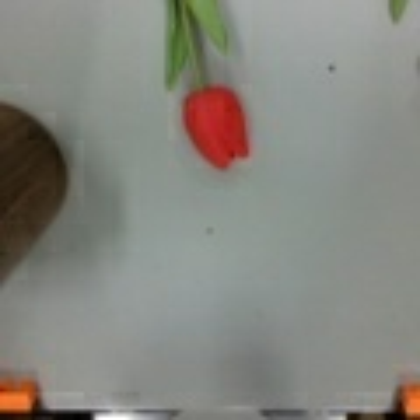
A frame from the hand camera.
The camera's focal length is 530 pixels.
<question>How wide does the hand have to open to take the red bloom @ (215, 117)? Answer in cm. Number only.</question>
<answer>3.1</answer>
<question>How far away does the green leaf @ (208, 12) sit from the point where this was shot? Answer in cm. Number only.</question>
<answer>26.2</answer>
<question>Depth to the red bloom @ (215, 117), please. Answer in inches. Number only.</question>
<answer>11.2</answer>
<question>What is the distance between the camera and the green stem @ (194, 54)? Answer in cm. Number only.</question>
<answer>28.4</answer>
